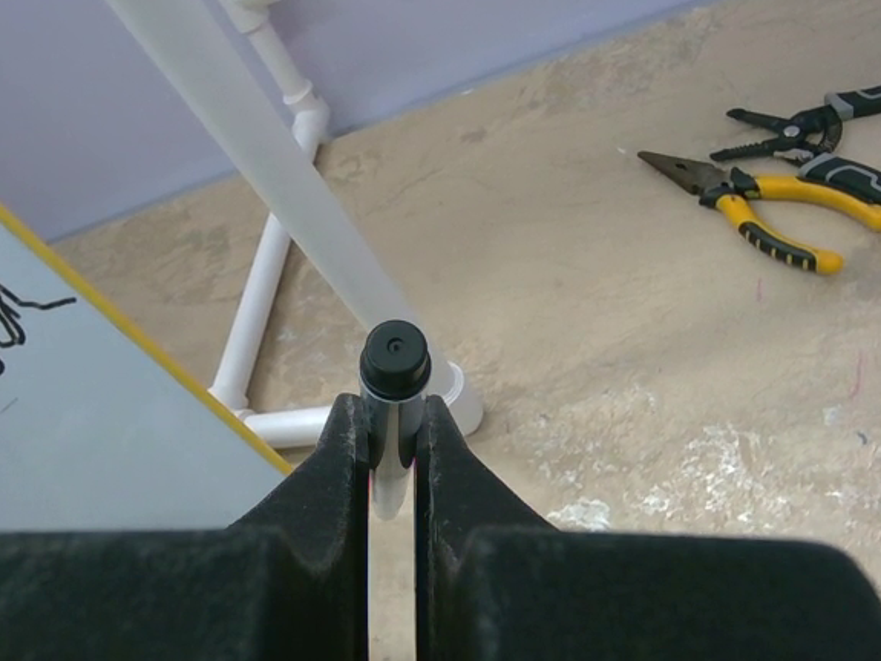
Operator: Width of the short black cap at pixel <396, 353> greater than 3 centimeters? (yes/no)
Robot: no
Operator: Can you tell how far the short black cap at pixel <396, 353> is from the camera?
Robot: 0.113 meters
